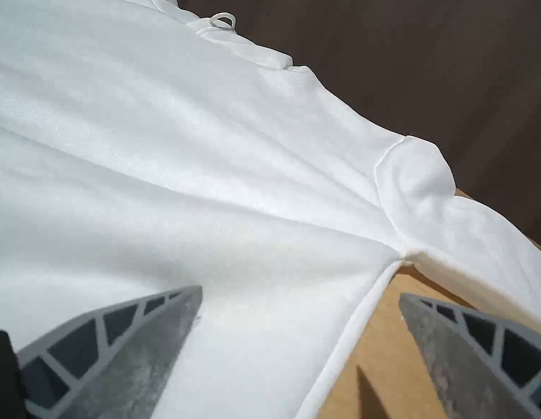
checking depth order, the surface at [63, 128] or the surface at [163, 81] nearer the camera?
The surface at [63, 128]
How far is the surface at [254, 295] from where the picture was taken in cm?
13.9 cm
Need depth of the surface at [481, 126] from the camera. Use cm.
86.9 cm
What depth would a depth sensor at the camera report for the surface at [403, 353] in cm?
15.3 cm
